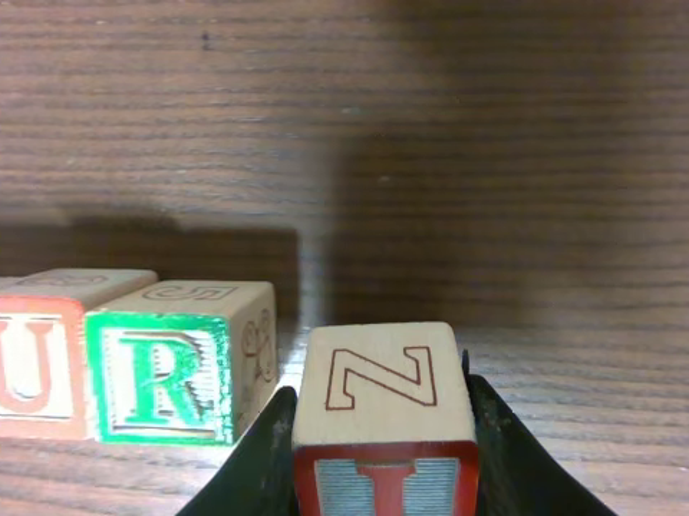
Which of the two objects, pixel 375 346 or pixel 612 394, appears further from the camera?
pixel 612 394

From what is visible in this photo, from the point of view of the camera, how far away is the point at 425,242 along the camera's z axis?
0.11 meters

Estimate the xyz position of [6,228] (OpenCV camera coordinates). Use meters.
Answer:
(-0.089, -0.008, 0.127)

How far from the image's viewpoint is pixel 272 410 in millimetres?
79

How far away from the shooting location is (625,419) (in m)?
0.11

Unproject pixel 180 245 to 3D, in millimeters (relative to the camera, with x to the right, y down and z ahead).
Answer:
(-41, -3, 121)

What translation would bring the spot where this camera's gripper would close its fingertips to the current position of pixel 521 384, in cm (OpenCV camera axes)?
(3.9, -0.3, 1.9)

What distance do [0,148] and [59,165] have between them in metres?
0.02

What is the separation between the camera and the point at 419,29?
0.10m

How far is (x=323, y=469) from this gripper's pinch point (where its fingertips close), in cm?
2.5

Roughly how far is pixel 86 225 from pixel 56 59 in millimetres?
41

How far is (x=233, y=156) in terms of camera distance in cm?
11.5

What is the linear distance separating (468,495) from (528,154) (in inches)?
2.93

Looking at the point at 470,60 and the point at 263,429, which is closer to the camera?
the point at 263,429

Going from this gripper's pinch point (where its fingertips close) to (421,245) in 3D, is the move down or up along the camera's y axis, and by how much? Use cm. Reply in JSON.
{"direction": "up", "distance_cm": 3.7}

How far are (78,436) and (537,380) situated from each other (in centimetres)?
10.4

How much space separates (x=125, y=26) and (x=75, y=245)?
0.185ft

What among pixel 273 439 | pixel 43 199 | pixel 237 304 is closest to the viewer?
pixel 273 439

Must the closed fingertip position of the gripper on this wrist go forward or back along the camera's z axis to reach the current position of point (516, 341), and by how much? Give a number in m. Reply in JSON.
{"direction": "forward", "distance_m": 0.018}

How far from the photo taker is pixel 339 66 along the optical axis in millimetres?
109

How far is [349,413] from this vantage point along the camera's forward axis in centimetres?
7.5

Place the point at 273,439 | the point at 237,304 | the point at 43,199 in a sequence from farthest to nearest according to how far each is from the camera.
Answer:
the point at 43,199 → the point at 237,304 → the point at 273,439

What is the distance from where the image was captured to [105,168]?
0.12 meters

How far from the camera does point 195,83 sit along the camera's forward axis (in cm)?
11.4

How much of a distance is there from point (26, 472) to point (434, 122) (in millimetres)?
149

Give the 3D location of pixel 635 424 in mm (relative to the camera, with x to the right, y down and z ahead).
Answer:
(72, 42, 111)
